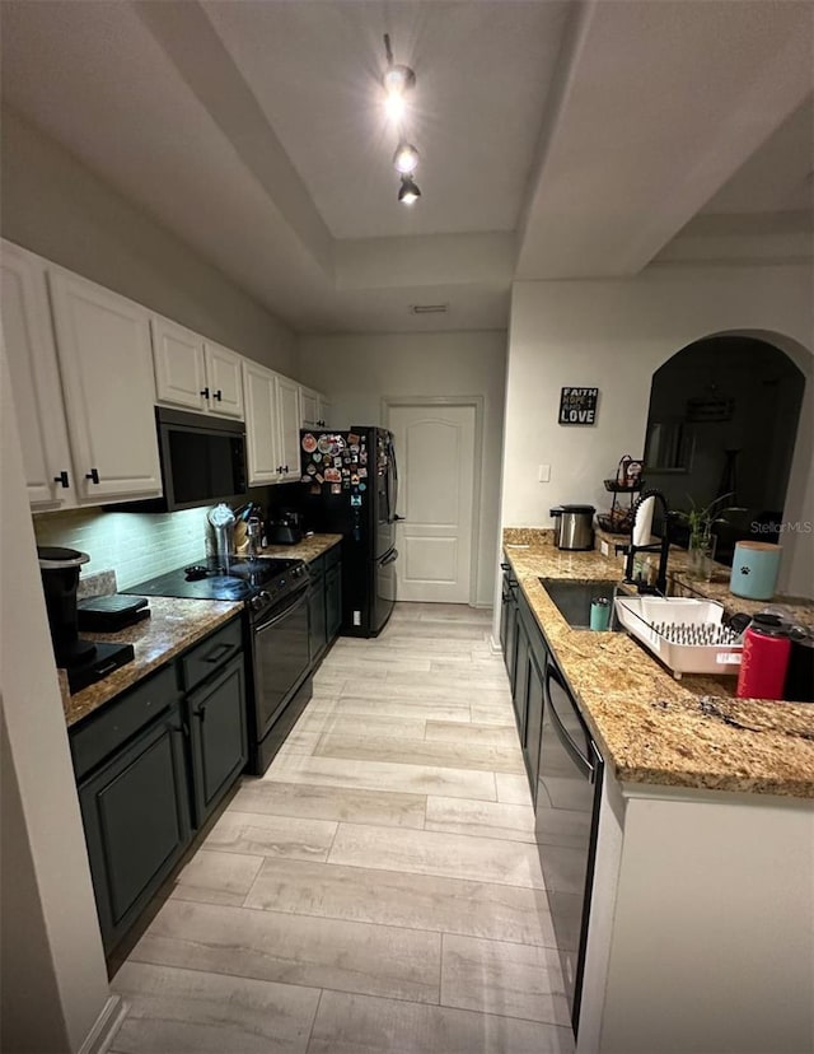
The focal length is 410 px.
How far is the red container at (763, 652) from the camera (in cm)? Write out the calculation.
Opposite edges: (771, 614), (759, 700)
True size ~ 21.9 cm
Apparent size = sqrt((771 - 759)**2 + (700 - 614)**2) = 87 px
Distance = focal length * true size / apparent size = 410 * 21.9 / 87 = 103.2 cm
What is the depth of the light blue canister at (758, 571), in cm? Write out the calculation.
Opposite edges: (759, 541), (750, 599)
True size ~ 21.2 cm
Apparent size = sqrt((759 - 750)**2 + (599 - 541)**2) = 59 px
Distance = focal length * true size / apparent size = 410 * 21.2 / 59 = 147.3 cm
